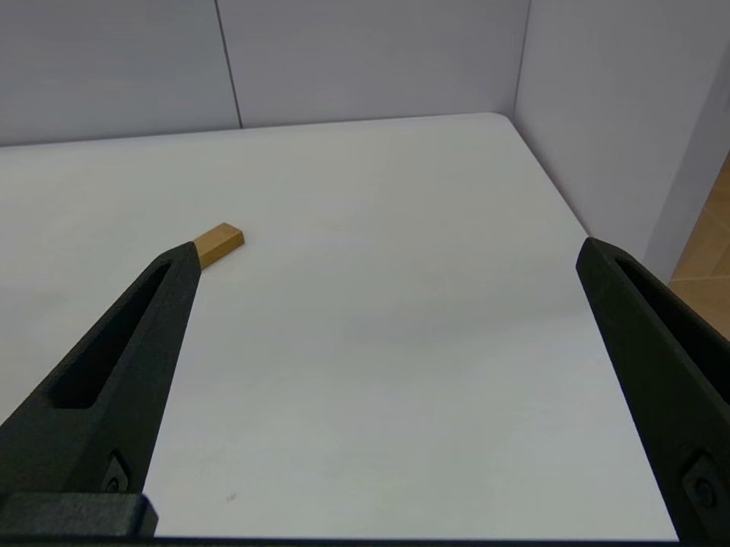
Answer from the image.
(1) Pixel column 518, row 473 closer than the rectangular block @ column 220, row 242? Answer yes or no.
Solution: Yes.
(2) Depth order question: does pixel column 322, row 313 come after pixel column 112, row 61 going away from the camera? Answer yes or no.
Solution: No.
(3) Okay, how far behind pixel column 306, row 390 does pixel column 183, row 57 sit? No need to be exact. Say it as you would aloud.
Solution: Twenty-seven centimetres.
(4) how far away is pixel column 575, row 288 from the camera in this shot
No need to be exact. Say it as you would aloud.
Solution: Forty-one centimetres.
(5) At what distance from the camera does pixel column 458, row 252 appear? No need to be exact. Say it as you would aloud.
Solution: Forty-five centimetres.
